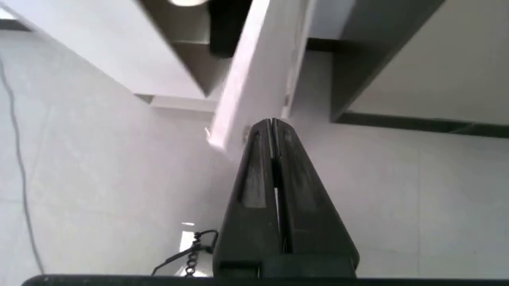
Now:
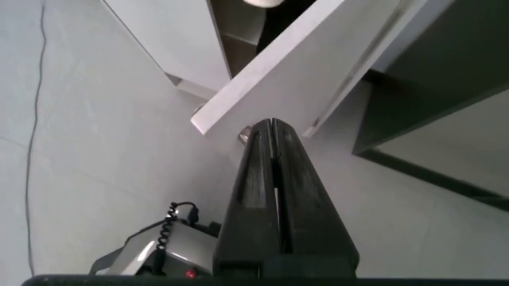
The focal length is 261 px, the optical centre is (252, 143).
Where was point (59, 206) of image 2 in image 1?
[69, 249]
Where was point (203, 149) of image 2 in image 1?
[192, 157]
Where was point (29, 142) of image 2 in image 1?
[23, 196]
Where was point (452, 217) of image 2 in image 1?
[435, 155]
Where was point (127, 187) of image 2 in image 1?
[129, 212]
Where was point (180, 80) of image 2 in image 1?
[152, 97]
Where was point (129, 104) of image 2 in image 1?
[109, 133]
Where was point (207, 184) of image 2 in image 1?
[204, 188]
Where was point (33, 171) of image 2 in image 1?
[34, 223]
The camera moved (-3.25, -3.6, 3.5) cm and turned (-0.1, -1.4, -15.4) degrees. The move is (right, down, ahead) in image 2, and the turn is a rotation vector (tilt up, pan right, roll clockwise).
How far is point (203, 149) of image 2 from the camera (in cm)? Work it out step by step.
Same point in image 1: (192, 157)
Lens distortion: small
Corrected for the turn = (192, 157) rotated by (0.1, 1.4, 15.4) degrees = (197, 141)
Shift in y = 141 - 149 = -8 px, too small to triangulate
Depth by eye ≈ 103.6 cm
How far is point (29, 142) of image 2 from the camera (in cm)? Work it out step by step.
Same point in image 1: (23, 196)
Lens distortion: small
Corrected for the turn = (23, 196) rotated by (0.1, 1.4, 15.4) degrees = (28, 134)
Shift in y = 134 - 142 = -8 px, too small to triangulate
Depth by eye ≈ 107.8 cm
